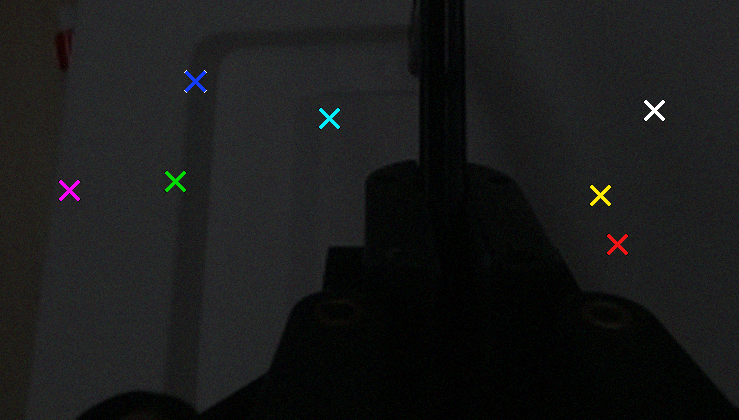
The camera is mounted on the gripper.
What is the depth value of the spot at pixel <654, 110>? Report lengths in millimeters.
The camera is 136 mm from the spot at pixel <654, 110>.
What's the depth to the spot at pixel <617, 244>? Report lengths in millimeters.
The depth is 130 mm.
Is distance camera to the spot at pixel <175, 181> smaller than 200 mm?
Yes
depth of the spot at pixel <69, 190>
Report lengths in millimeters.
That's 151 mm.
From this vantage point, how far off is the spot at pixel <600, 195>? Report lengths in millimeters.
About 134 mm from the camera.
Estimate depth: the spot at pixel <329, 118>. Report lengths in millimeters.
Its depth is about 149 mm.
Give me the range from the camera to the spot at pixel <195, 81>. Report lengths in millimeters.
Roughly 158 mm from the viewpoint.
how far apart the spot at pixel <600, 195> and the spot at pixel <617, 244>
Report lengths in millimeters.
My estimate is 11 mm.
